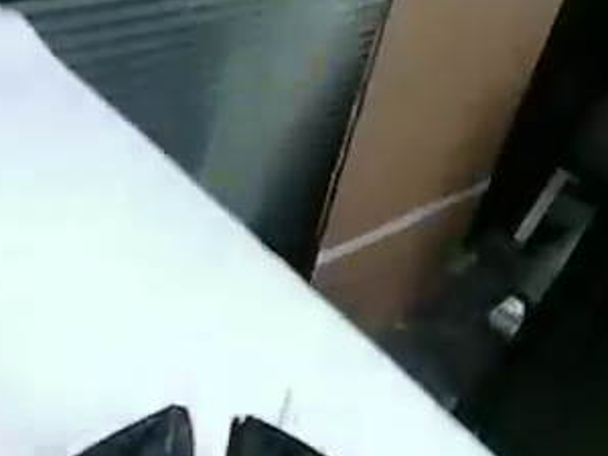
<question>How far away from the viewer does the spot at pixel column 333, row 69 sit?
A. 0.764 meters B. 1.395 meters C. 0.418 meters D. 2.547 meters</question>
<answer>B</answer>
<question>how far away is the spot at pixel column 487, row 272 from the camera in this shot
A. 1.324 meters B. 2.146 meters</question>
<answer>B</answer>
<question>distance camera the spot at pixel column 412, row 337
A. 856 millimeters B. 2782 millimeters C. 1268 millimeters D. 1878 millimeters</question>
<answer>D</answer>
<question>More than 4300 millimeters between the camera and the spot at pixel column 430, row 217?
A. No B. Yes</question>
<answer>A</answer>
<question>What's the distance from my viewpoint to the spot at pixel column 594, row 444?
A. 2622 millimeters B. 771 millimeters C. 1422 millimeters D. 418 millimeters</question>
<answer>B</answer>
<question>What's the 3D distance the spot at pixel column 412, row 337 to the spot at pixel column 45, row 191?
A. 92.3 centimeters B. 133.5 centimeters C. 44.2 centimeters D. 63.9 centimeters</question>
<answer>B</answer>
